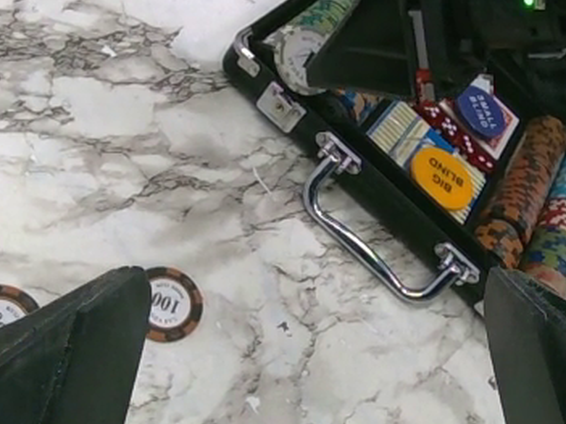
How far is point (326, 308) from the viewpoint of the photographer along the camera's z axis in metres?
0.375

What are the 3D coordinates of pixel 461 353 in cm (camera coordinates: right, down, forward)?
(11.7, 9.3, 40.5)

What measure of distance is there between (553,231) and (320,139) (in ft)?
0.615

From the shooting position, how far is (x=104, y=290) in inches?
5.00

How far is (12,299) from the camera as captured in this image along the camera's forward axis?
0.985ft

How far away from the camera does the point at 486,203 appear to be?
17.47 inches

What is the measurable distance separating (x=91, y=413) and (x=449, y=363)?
1.042 feet

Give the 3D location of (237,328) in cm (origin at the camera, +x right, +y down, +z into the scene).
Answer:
(-2.4, 6.2, 34.4)

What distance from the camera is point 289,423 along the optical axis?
13.02 inches

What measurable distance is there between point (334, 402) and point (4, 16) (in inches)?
11.20

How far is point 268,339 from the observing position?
348 mm

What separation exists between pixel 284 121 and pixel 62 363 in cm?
31.3

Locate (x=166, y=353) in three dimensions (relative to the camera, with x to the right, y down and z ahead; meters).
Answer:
(-0.057, 0.070, 0.320)

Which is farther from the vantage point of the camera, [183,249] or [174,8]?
[174,8]

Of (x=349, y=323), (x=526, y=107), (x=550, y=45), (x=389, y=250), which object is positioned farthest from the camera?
(x=526, y=107)

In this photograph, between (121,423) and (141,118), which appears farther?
(141,118)

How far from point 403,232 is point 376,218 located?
0.021 m

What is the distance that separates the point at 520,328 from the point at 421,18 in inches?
7.79

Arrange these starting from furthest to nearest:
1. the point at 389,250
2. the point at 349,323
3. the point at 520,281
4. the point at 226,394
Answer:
the point at 389,250, the point at 349,323, the point at 226,394, the point at 520,281

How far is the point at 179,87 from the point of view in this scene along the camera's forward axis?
403mm

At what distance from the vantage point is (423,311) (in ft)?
1.340

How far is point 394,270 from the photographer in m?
0.413

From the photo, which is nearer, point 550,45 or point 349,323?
point 550,45
